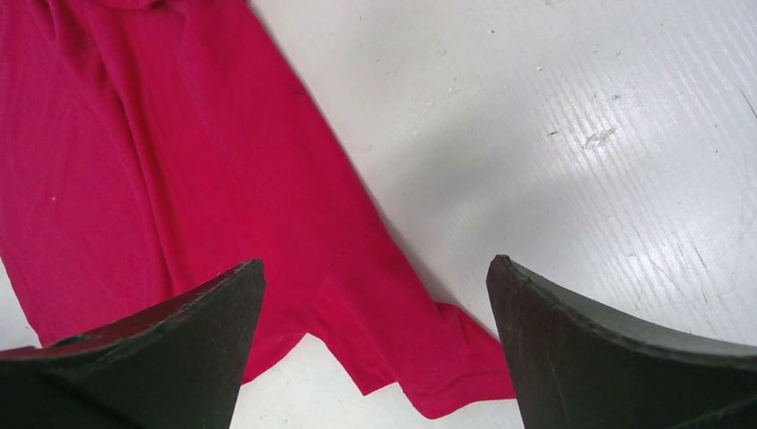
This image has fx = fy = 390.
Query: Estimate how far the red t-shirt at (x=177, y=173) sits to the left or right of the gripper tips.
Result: left: 17.6 cm
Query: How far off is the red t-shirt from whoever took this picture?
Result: 33.6 cm
